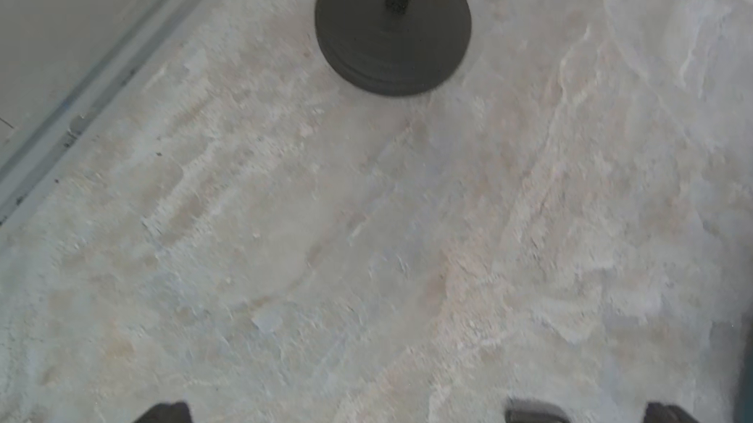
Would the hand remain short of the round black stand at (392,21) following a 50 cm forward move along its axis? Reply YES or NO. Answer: NO
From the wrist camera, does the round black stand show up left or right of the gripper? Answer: left
